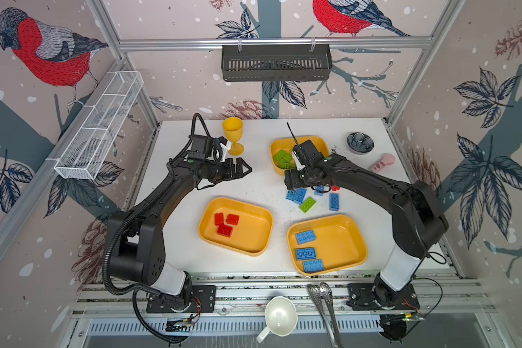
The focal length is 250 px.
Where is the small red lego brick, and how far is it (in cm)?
(218, 218), 91.0 cm
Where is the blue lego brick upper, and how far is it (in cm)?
(310, 253), 81.4 cm
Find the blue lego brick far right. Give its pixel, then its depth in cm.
(334, 197), 94.6 cm
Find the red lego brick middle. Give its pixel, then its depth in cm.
(232, 219), 90.2 cm
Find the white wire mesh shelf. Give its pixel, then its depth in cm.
(119, 96), 90.9 cm
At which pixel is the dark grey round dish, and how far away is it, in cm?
(358, 142), 113.1 cm
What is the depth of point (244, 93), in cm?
118.8
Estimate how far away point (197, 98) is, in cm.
120.8
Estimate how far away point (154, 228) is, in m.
0.437
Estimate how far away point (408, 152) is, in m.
1.148
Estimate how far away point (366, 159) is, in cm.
108.9
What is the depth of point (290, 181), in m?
0.839
